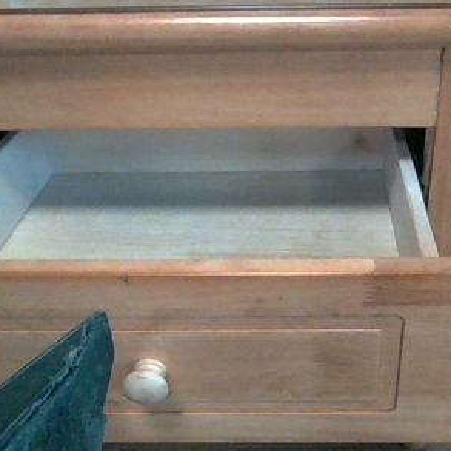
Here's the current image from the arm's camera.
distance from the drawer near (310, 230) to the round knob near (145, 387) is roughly 8.7 inches
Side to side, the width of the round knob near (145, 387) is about 0.9 inches.
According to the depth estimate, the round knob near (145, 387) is 13.1 inches from the camera.
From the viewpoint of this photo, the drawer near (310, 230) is 20.4 inches away.
